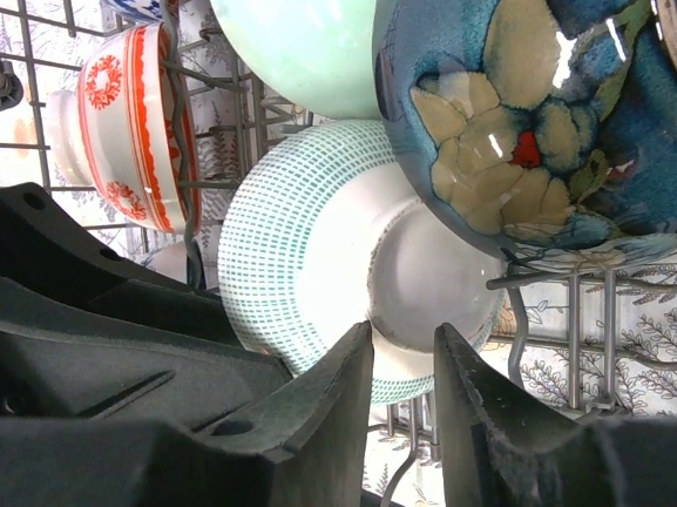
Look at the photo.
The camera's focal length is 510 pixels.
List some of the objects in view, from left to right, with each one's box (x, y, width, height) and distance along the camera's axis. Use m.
1. white orange patterned bowl: [76, 25, 125, 209], 0.228 m
2. blue white patterned bowl: [218, 120, 287, 284], 0.160 m

